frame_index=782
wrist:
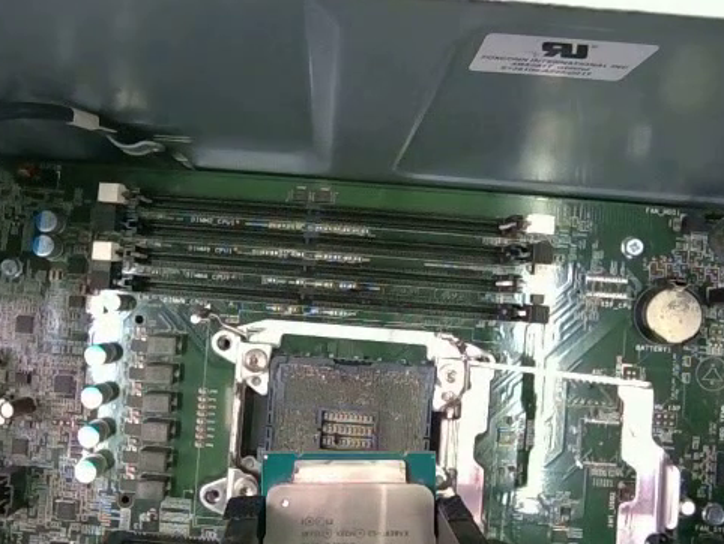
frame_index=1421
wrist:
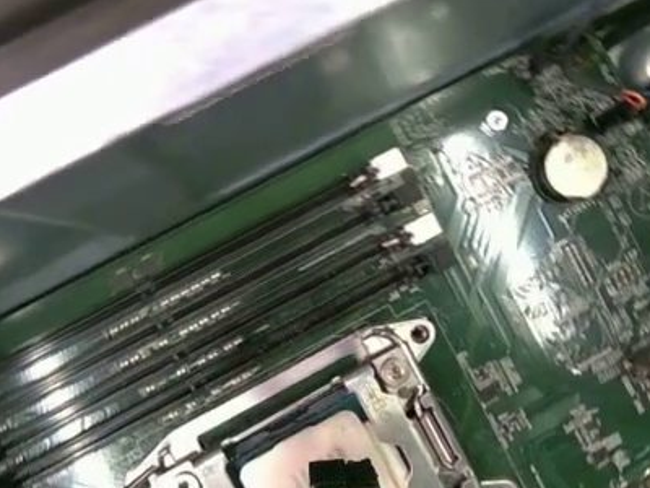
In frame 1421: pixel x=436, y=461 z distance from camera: 0.192 meters
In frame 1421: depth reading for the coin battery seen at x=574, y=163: 0.198 meters
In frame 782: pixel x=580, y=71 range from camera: 0.120 meters
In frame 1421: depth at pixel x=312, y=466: 0.156 meters
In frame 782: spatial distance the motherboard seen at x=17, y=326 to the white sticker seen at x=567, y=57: 0.199 meters
